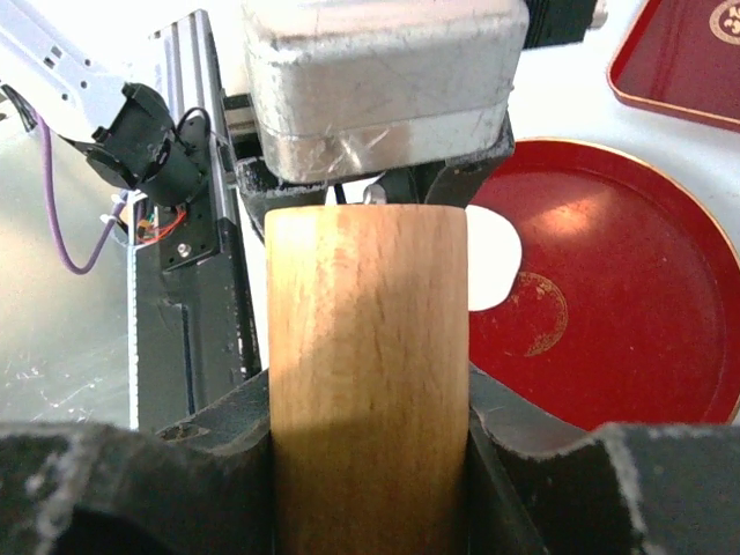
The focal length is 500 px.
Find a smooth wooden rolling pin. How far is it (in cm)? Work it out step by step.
Pixel: (369, 375)
Edges: (269, 381), (467, 378)
Span in the image = √((467 - 269)² + (381 - 378)²) = 198 px
True span ≈ 3.2 cm
Depth = focal length × true span / span in the image = 500 × 3.2 / 198 = 8.1 cm
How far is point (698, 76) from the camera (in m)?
0.42
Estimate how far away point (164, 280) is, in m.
0.53
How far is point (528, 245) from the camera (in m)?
0.42
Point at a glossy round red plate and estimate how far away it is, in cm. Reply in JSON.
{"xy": [618, 335], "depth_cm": 36.8}
